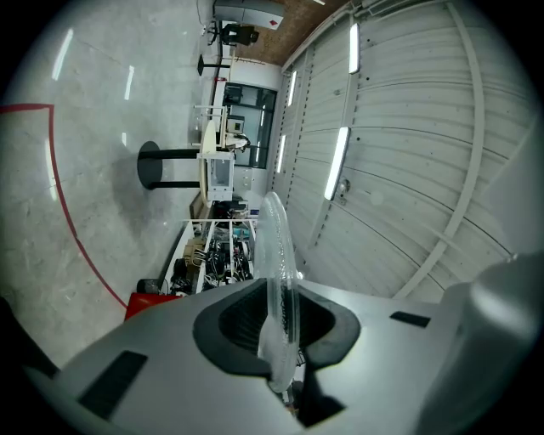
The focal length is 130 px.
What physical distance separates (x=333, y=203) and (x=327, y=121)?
206.3cm

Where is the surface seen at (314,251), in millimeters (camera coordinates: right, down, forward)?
(1108, 906, 3244)

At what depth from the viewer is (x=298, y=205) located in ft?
13.20

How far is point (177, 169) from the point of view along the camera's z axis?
2156 mm

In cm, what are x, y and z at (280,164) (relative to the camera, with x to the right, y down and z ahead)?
(31.6, -194.4, 444.6)

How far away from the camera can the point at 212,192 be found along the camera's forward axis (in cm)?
129.1

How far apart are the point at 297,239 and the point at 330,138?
303.8 cm

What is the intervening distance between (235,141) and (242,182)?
2386 mm

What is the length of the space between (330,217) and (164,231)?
3219mm

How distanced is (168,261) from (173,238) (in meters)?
0.47

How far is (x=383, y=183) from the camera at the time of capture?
1.55m

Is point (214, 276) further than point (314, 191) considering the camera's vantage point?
No

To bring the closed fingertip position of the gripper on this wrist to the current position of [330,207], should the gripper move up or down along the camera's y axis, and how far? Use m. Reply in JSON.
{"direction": "up", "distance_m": 0.279}

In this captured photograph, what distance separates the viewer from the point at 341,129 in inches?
70.06

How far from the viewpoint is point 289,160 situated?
4.39 meters

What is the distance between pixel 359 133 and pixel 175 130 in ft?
11.22

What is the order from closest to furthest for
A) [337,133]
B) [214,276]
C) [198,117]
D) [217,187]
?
[217,187]
[214,276]
[337,133]
[198,117]

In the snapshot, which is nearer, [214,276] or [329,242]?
[214,276]

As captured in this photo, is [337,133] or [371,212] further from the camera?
[337,133]

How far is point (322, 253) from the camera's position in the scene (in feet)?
9.61

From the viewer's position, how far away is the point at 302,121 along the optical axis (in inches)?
142.79

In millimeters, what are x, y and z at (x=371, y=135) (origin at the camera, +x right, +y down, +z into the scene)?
(1676, -1388, 1612)

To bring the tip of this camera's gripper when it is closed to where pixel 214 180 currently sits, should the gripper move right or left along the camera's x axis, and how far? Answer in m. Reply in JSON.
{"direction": "left", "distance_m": 0.616}

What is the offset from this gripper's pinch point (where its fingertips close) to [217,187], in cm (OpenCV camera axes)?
(-59.6, -38.0, 118.1)

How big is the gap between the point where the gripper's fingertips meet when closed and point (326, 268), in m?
3.13

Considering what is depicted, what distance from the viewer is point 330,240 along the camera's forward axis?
2706 millimetres

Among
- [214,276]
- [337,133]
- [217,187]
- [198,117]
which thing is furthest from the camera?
[198,117]
